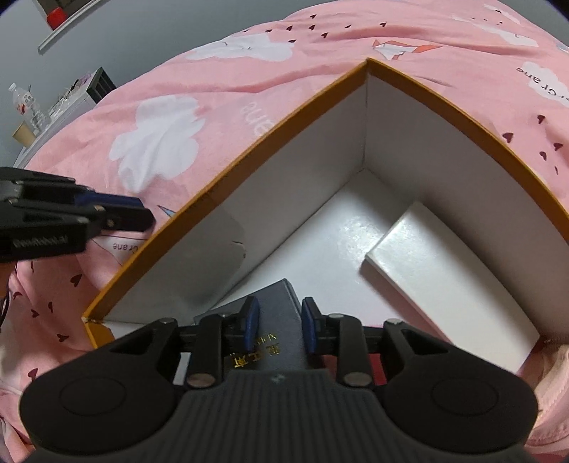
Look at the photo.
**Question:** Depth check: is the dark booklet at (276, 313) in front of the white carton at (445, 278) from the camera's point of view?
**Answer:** Yes.

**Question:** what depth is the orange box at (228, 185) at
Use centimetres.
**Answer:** 12.4 centimetres.

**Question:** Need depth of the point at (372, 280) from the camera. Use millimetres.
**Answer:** 194 millimetres.

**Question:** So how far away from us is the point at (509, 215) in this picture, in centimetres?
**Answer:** 10.6 centimetres.

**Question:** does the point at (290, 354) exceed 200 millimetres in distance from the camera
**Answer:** No.

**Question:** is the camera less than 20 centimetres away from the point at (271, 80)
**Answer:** No.

